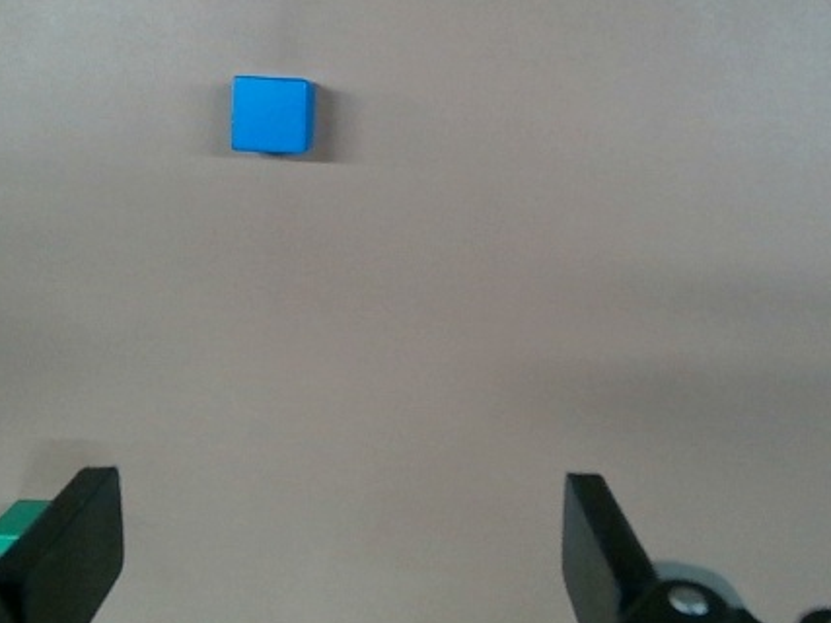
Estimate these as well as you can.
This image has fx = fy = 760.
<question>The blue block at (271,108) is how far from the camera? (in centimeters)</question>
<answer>49.0 centimeters.</answer>
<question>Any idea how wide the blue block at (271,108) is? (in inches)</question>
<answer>2.1 inches.</answer>
